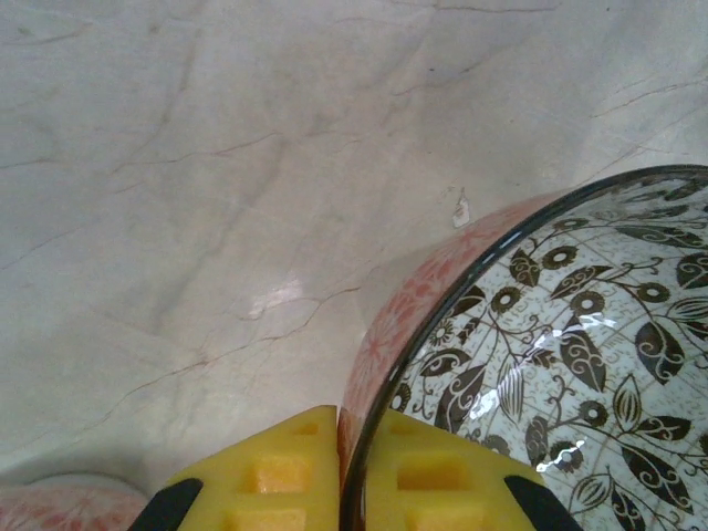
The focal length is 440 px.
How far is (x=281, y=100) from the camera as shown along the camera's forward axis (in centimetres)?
10.1

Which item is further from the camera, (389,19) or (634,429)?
(634,429)

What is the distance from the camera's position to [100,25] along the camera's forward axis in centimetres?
8.8

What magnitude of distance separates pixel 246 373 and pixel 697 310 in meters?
0.127

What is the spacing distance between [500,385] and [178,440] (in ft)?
0.340

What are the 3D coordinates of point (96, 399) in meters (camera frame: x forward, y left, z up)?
(0.128, 0.075, -0.040)

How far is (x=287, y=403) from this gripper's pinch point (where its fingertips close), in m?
0.054

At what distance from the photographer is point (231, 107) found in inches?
3.91

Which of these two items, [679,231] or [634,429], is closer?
[679,231]

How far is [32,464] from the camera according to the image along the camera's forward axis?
0.134 m

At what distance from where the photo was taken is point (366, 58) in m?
0.100

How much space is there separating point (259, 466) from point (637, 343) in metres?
0.112

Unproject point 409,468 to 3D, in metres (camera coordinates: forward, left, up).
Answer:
(0.070, -0.010, -0.033)

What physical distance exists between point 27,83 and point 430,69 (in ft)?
0.291

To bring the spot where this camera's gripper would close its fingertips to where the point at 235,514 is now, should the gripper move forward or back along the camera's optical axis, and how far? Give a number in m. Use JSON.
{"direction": "back", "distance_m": 0.036}

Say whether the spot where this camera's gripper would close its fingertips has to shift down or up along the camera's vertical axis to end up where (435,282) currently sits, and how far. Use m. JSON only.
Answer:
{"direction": "up", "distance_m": 0.033}

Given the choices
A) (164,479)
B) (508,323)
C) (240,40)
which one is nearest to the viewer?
(240,40)

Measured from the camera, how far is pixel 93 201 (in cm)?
10.3

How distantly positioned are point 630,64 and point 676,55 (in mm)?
14

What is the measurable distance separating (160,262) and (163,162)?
1.05 inches

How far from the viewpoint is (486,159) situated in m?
0.116

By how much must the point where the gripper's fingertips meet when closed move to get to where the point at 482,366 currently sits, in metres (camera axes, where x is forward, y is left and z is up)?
(0.034, -0.039, 0.006)

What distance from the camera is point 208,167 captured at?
0.342ft

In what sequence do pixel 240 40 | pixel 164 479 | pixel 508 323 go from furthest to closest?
pixel 164 479 → pixel 508 323 → pixel 240 40

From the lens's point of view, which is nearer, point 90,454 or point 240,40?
point 240,40

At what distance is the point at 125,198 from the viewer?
10.4cm

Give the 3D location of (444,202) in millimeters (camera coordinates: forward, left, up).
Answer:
(120, -27, 18)
